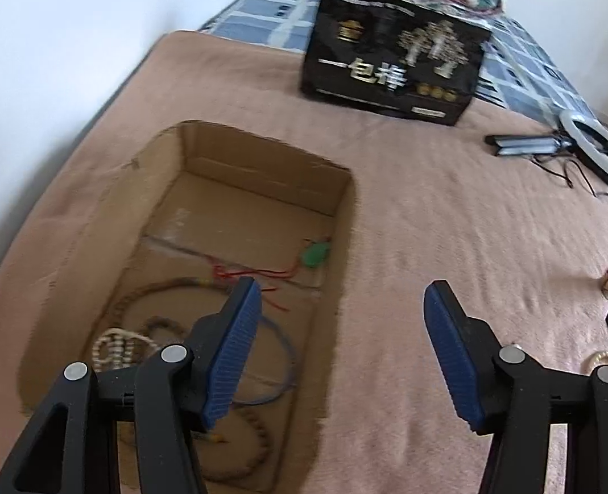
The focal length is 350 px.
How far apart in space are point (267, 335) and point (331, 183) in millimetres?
132

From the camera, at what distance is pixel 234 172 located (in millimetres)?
306

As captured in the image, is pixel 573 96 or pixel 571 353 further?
pixel 573 96

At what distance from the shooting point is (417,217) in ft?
1.120

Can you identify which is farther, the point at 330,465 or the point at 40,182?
the point at 40,182

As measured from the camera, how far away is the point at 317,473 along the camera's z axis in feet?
0.675

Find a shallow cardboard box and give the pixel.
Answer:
(339,202)

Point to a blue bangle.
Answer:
(282,361)

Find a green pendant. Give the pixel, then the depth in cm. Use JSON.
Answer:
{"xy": [315, 252], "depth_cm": 29.0}

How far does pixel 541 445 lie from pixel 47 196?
1.259 feet

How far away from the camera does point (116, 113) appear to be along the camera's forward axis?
13.96 inches

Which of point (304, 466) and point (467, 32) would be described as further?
point (467, 32)

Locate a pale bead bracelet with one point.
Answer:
[602,358]

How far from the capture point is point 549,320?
290 mm

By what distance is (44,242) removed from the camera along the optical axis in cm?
25.3

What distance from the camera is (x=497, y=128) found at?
465 millimetres

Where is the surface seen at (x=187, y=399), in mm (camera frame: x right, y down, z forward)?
(-27, 36, 72)

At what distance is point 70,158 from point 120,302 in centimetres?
18.1

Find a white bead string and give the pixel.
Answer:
(118,344)

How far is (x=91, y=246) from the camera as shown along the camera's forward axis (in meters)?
0.213

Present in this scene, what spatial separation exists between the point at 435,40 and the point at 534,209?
0.253 meters

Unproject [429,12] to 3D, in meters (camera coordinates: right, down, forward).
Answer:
(0.146, -0.277, 0.330)
